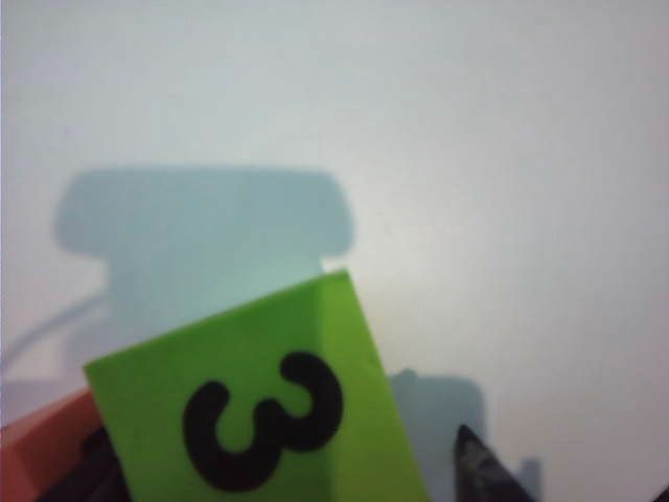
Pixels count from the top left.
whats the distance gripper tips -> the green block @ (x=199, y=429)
2.1 cm
